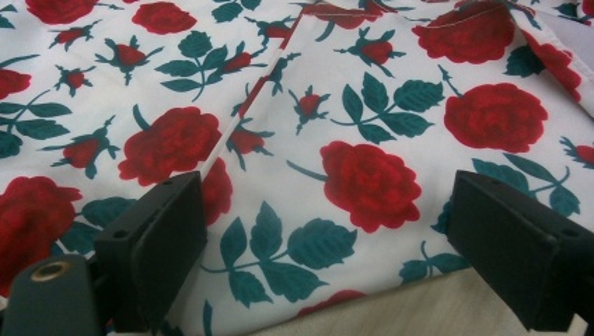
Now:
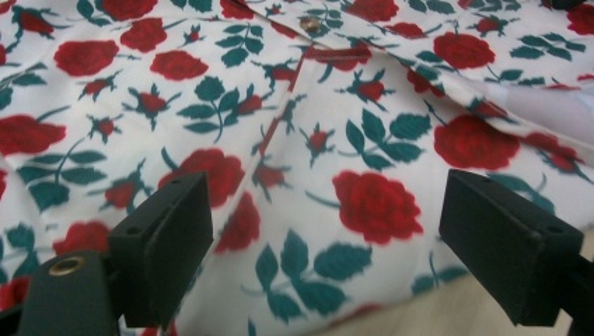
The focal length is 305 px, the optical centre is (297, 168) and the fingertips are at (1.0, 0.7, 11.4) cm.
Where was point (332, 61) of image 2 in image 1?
[334, 17]
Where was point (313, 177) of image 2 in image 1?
[298, 144]
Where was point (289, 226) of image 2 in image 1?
[264, 198]
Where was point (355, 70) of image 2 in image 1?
[360, 28]
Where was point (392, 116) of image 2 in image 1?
[399, 83]
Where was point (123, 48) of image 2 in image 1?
out of view
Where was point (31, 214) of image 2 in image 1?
out of view
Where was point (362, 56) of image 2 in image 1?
[370, 14]
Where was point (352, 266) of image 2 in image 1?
[331, 249]
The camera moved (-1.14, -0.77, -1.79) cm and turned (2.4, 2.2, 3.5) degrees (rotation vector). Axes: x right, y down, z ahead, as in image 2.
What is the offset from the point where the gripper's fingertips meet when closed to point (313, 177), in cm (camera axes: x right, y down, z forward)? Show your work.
Match in image 1: (298, 144)
Lens distortion: small
Without the rotation = (298, 144) rotated by (-2.4, -2.2, -3.5) degrees = (285, 157)
Disparity in x = 285 - 313 = -28 px
Pixels from centre = 285 - 297 = -12 px
Depth = (focal length * move right - pixels from centre * move ahead) / disparity = (305 * (-1.14) - (-12) * (-1.79)) / (-28) = (-347.7 - 21.48) / (-28) = -369.18 / (-28) = 13.2 cm
Right of the camera = (x - centre x) * depth / focal length = (313 - 297) * 13.2 / 305 = 0.7 cm
Down from the camera = (y - centre y) * depth / focal length = (177 - 168) * 13.2 / 305 = 0.4 cm
Offset = (right, down, depth) - fingertips = (0.7, 0.4, 13.2) - (1.0, 0.7, 11.4) = (-0.3, -0.3, 1.8) cm
Between the fingers? no
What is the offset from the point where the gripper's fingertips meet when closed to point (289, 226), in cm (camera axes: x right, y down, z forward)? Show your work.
Match in image 1: (264, 198)
Lens distortion: small
Without the rotation = (264, 198) rotated by (-2.4, -2.2, -3.5) degrees = (254, 213)
Disparity in x = 254 - 289 = -35 px
Pixels from centre = 254 - 297 = -43 px
Depth = (focal length * move right - pixels from centre * move ahead) / disparity = (305 * (-1.14) - (-43) * (-1.79)) / (-35) = (-347.7 - 76.97) / (-35) = -424.67 / (-35) = 12.1 cm
Right of the camera = (x - centre x) * depth / focal length = (289 - 297) * 12.1 / 305 = -0.3 cm
Down from the camera = (y - centre y) * depth / focal length = (226 - 168) * 12.1 / 305 = 2.3 cm
Offset = (right, down, depth) - fingertips = (-0.3, 2.3, 12.1) - (1.0, 0.7, 11.4) = (-1.3, 1.6, 0.7) cm
Between the fingers? maybe
